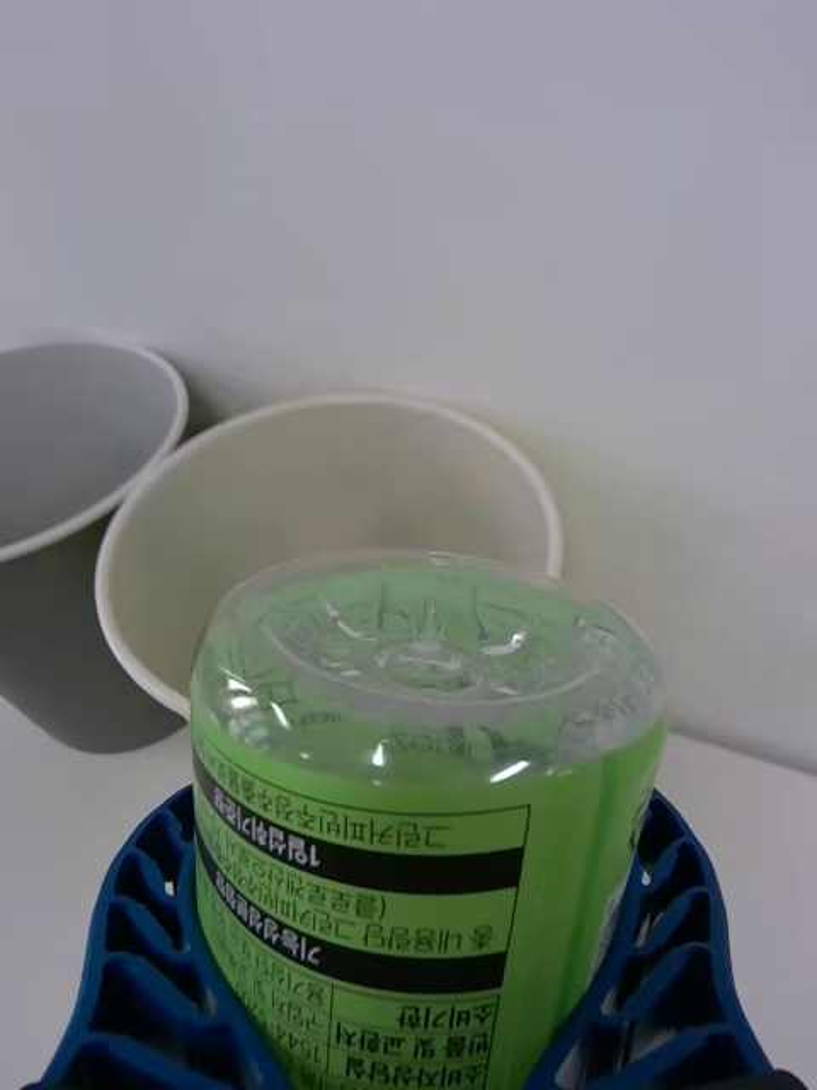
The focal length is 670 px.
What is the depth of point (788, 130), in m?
0.218
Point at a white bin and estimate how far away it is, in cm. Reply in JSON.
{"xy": [324, 493], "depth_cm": 39.8}
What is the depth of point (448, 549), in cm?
41.2
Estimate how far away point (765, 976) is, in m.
0.369
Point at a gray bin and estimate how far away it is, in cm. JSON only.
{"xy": [79, 493], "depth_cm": 49.1}
